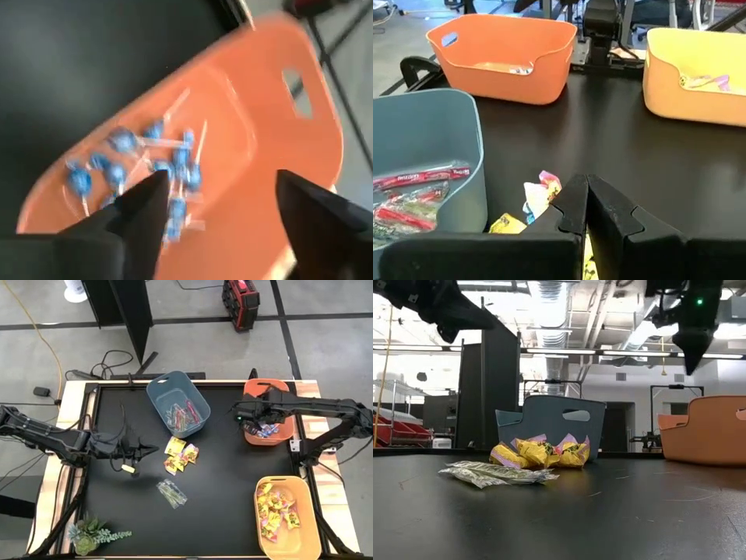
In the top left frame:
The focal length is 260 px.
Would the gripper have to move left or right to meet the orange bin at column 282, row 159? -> Right, that's it.
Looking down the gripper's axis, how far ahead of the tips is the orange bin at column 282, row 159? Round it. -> Approx. 0.20 m.
